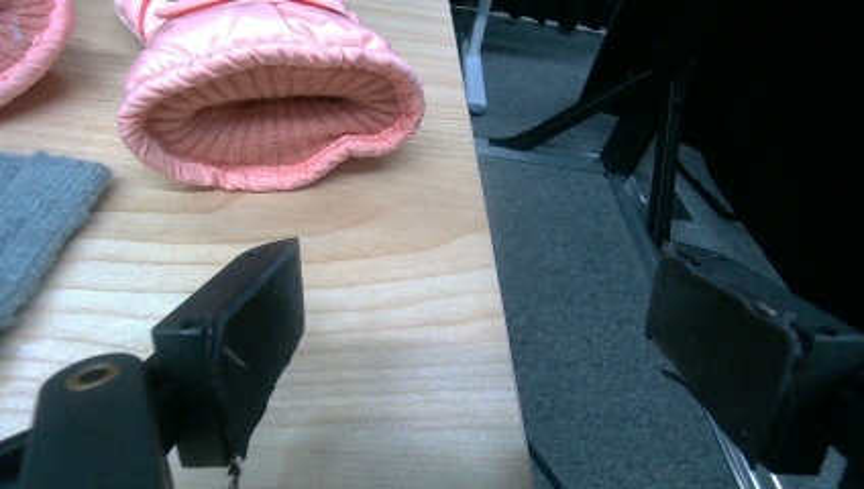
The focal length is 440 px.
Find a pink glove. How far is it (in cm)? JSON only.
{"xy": [272, 90], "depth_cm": 14.2}
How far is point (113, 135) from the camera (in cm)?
17.2
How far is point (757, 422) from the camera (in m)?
0.066
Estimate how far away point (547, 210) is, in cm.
111.7
